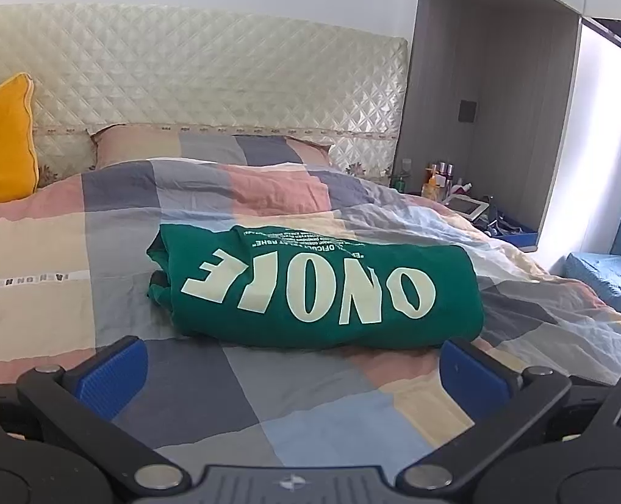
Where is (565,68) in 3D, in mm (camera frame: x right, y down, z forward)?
(872, -615, 1300)

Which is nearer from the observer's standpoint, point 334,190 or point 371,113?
point 334,190

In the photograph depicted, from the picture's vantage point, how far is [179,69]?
49.23 inches

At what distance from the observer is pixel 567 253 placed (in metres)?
1.607

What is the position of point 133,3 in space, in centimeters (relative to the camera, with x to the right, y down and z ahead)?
(-53.4, -75.3, 117.4)

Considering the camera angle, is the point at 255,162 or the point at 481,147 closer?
the point at 255,162

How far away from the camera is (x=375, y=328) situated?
60.3cm

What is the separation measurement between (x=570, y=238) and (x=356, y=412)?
147.5 centimetres

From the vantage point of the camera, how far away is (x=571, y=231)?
157.3 centimetres

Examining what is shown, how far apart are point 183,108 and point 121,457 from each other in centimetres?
135.6

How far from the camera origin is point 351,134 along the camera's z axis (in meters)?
1.531

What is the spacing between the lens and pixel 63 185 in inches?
37.81

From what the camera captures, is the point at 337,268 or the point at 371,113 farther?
the point at 371,113

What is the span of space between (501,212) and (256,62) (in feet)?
3.435

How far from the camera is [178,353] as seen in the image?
550 mm

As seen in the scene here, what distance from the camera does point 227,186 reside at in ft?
3.505

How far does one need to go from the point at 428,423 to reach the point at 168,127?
1119mm
